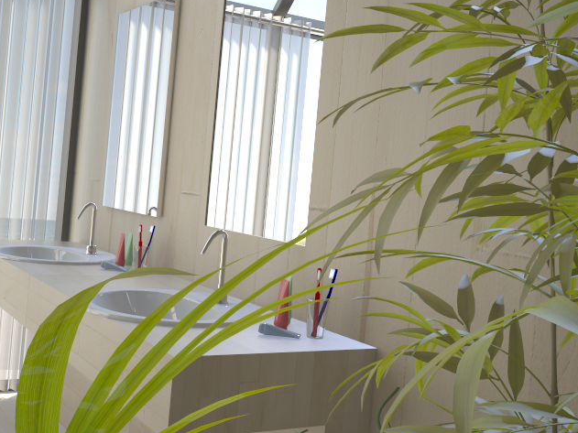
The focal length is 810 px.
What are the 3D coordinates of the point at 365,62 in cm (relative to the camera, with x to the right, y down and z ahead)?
(20, -40, 207)

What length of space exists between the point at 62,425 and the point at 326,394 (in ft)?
6.88

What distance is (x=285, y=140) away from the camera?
240 cm

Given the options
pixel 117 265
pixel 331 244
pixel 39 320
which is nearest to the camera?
pixel 331 244

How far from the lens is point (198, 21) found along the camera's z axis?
9.74 ft

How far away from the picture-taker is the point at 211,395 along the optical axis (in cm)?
175

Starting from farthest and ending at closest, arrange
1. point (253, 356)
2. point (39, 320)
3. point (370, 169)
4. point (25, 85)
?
point (25, 85)
point (39, 320)
point (370, 169)
point (253, 356)

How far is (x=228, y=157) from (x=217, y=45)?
0.42 meters

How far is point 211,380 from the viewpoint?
1743mm

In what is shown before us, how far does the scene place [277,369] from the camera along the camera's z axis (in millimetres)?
1827

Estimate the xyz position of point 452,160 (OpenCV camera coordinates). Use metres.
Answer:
(0.13, -0.04, 0.63)

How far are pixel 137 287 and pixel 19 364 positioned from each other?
5.41 ft

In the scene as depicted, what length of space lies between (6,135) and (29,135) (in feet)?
0.34

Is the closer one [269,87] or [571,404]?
[571,404]

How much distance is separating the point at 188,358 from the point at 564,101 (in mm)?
553

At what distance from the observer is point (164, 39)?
3177mm

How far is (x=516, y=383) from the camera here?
0.88 m

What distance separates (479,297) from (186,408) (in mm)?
656

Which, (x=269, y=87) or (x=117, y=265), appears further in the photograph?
(x=117, y=265)

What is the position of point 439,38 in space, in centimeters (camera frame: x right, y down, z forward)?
(34, -41, 184)

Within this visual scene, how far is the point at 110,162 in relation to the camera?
3.63 metres

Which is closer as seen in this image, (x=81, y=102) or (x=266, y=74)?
(x=266, y=74)

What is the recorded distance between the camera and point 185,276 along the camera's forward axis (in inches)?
116
